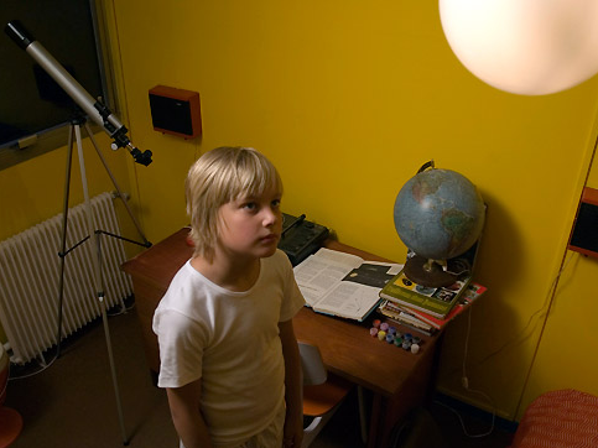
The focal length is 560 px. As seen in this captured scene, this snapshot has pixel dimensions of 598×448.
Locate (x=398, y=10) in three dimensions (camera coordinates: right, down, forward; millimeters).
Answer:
(352, -758, 1981)

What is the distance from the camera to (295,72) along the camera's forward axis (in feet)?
7.60

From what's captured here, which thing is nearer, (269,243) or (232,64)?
(269,243)

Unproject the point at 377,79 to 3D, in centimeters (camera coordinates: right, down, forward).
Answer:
(30, -55, 213)

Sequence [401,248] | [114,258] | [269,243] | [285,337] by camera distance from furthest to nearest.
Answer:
1. [114,258]
2. [401,248]
3. [285,337]
4. [269,243]

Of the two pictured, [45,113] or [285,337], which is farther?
[45,113]

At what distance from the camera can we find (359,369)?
6.05 ft

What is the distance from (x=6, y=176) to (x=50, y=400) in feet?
3.44

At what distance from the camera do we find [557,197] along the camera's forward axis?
1950 millimetres

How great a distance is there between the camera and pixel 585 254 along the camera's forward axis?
76.5 inches

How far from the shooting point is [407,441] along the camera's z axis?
71.3 inches

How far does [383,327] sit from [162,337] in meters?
0.97

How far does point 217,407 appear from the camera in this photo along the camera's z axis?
1370 millimetres

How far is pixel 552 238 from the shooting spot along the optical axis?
2016 mm

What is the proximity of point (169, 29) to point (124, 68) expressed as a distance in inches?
15.3

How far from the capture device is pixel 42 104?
2614 millimetres

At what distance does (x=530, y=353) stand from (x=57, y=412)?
2.09 meters

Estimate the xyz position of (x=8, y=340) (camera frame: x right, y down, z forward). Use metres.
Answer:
(-1.40, 0.56, 2.70)

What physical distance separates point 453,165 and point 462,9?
98cm

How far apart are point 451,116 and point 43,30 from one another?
6.01 feet

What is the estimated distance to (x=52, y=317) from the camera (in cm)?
281

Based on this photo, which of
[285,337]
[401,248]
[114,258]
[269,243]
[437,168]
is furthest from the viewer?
[114,258]
